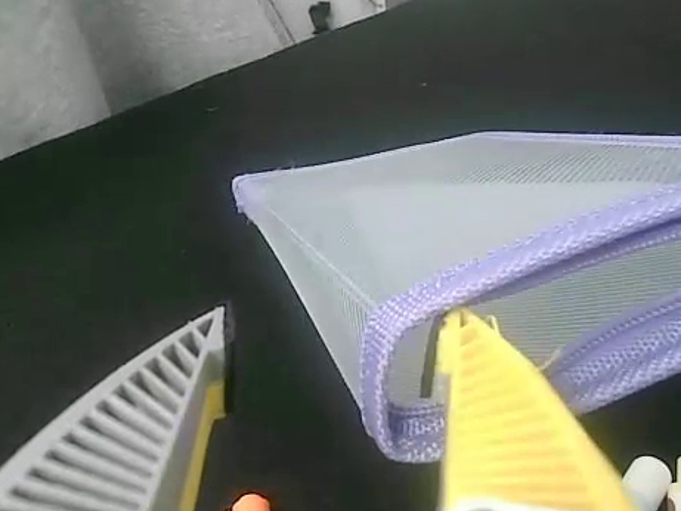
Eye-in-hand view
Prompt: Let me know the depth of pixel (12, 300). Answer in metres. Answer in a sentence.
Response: It's about 0.344 m away.

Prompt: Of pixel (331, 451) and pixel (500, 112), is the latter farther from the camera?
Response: yes

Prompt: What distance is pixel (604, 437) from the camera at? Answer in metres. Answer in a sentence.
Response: The depth is 0.233 m.

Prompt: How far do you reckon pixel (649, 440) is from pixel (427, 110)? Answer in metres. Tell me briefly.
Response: Straight line: 0.233 m.

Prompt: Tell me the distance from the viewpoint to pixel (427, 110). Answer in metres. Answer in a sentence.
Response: The depth is 0.405 m.

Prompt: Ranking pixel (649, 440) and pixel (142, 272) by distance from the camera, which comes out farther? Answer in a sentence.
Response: Pixel (142, 272) is more distant.

